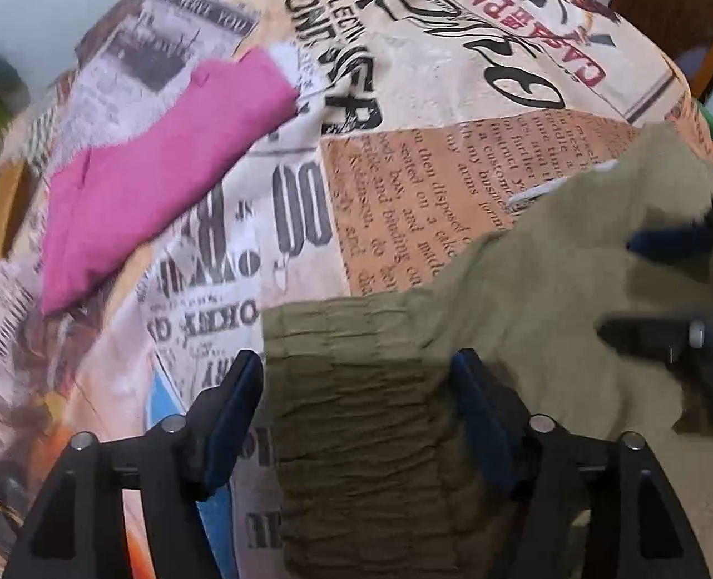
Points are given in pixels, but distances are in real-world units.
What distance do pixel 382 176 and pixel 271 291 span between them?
0.295 feet

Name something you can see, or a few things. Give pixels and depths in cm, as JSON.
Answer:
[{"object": "printed bedspread", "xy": [409, 50], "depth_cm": 20.5}]

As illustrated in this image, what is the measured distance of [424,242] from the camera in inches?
6.52

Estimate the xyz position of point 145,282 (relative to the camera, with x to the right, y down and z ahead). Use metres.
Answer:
(-0.109, -0.002, 0.153)

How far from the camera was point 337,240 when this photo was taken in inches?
6.71

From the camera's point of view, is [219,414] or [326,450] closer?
[219,414]

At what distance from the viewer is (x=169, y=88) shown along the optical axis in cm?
29.3

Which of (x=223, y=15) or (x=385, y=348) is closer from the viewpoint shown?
(x=385, y=348)

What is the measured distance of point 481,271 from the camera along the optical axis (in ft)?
0.440

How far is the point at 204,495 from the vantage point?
0.197ft

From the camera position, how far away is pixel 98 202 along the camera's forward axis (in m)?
0.204

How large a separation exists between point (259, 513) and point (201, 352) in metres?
0.078

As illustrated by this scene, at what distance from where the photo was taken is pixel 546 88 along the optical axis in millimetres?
194

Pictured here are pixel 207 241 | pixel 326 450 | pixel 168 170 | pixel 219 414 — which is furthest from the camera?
pixel 168 170

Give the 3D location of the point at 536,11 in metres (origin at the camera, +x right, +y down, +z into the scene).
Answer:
(0.201, -0.301, 0.241)

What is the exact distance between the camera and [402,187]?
18.5 centimetres

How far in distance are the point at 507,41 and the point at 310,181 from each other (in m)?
0.209

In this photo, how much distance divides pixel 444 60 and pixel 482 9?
171mm
